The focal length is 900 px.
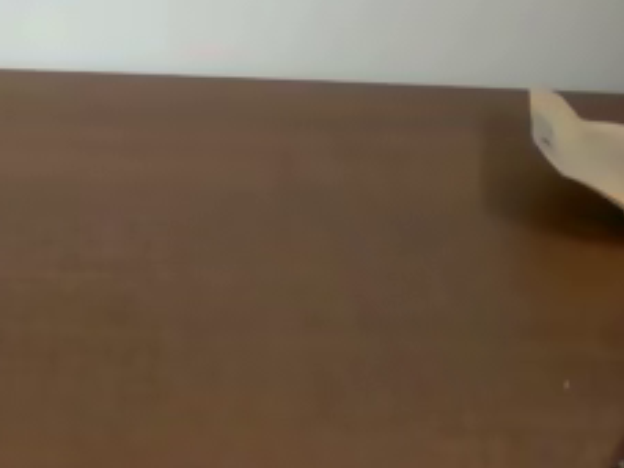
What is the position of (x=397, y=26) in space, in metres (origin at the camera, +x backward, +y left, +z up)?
(-0.625, -0.057, 0.143)

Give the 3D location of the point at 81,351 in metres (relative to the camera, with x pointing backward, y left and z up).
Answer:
(-0.366, 0.097, -0.049)

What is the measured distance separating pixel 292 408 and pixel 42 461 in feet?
0.324

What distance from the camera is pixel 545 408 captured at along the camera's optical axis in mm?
378

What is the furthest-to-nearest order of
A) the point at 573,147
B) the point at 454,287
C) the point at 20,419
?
the point at 573,147, the point at 454,287, the point at 20,419

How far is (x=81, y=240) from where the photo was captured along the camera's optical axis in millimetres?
433

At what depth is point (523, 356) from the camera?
1.329 ft

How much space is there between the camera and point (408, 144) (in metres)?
0.566

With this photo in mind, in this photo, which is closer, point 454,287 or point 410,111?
point 454,287

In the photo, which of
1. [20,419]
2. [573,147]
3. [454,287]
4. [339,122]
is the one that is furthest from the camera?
[339,122]

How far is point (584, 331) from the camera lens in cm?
42.5

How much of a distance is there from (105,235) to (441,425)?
0.186 m

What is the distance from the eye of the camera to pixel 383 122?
59.0 centimetres

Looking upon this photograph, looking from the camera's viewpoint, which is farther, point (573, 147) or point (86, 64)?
point (86, 64)

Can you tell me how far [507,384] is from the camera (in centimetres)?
38.8

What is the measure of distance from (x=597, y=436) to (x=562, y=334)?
6.3 cm

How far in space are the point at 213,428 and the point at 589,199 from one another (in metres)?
0.286

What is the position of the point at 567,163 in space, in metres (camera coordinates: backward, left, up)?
(-0.507, -0.134, 0.039)

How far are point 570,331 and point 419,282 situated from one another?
6.9 centimetres

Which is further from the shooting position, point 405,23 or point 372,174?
point 405,23

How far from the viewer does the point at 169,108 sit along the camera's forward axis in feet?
1.872

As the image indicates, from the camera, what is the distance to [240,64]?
2.051ft

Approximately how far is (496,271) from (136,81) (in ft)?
0.926
